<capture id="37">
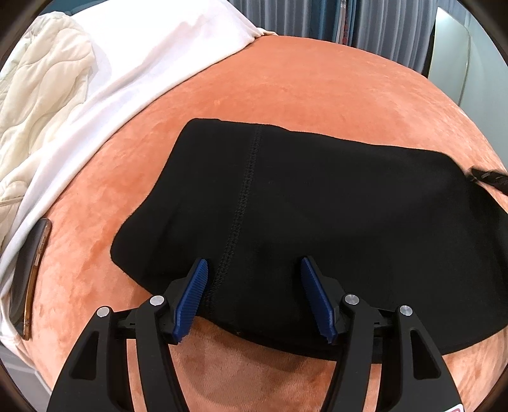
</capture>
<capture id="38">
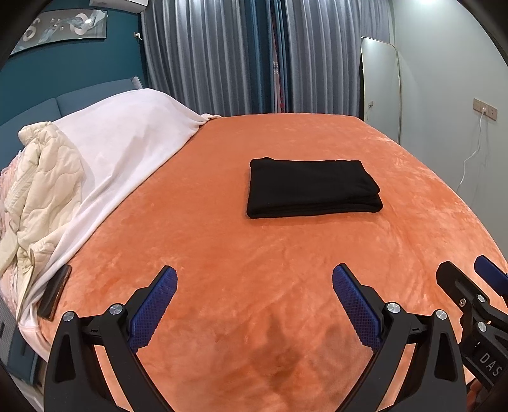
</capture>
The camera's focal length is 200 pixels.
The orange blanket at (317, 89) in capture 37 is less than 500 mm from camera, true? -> yep
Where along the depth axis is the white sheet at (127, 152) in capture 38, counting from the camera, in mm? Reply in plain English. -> That's 596 mm.
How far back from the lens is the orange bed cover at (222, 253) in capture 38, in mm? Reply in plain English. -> Roughly 339 mm from the viewpoint.
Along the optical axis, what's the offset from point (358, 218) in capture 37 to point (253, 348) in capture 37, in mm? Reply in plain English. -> Around -36 mm, I think.
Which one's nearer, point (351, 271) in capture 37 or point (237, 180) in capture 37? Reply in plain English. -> Point (351, 271) in capture 37 is closer to the camera.
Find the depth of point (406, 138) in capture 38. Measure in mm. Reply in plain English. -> Its depth is about 1523 mm.
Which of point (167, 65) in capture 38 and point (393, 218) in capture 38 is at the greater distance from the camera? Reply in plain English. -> The more distant is point (167, 65) in capture 38.
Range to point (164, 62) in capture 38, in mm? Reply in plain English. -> Approximately 1525 mm.
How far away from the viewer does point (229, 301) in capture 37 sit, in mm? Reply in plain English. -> Roughly 104 mm from the viewpoint.
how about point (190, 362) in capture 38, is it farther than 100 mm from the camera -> yep
